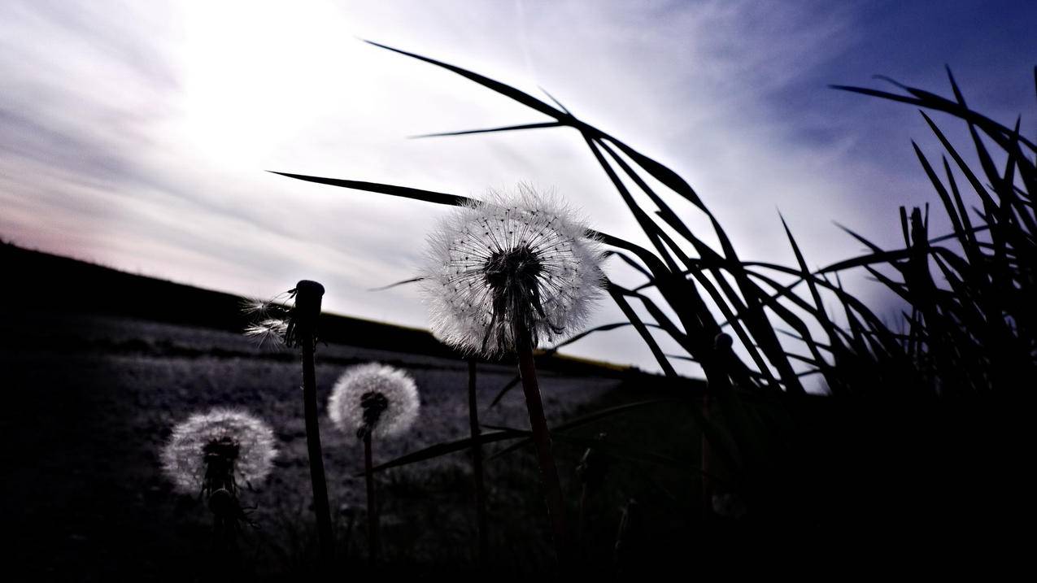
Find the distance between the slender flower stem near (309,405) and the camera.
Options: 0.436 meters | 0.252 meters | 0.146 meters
0.252 meters

